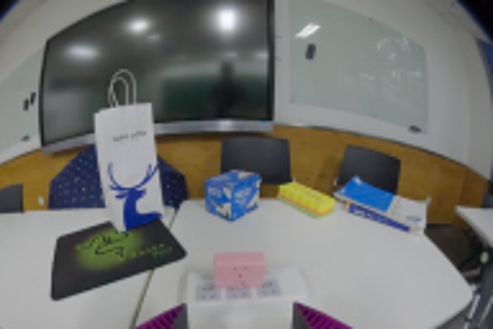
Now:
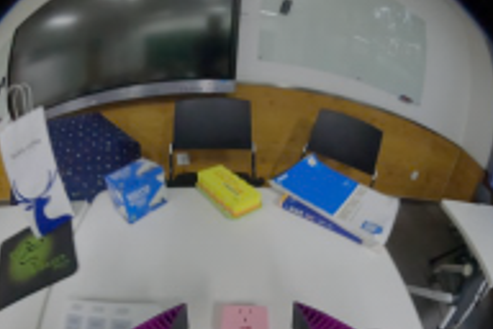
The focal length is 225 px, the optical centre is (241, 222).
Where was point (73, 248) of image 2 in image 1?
[173, 238]
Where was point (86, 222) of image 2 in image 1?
[178, 221]
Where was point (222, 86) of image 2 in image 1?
[261, 126]
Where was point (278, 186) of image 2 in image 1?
[342, 196]
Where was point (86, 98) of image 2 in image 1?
hidden
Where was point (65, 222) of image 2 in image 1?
[154, 219]
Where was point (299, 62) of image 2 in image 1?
[324, 104]
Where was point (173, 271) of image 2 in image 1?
[286, 250]
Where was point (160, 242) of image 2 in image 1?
[265, 233]
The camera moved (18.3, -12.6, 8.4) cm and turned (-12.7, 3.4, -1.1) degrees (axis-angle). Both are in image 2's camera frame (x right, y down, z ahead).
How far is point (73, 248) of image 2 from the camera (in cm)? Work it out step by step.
In image 1: (173, 238)
Lens distortion: too large to triangulate
Estimated depth: about 37.5 cm
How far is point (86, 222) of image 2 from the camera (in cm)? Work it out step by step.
In image 1: (178, 221)
Lens distortion: too large to triangulate
Estimated depth: about 43.9 cm
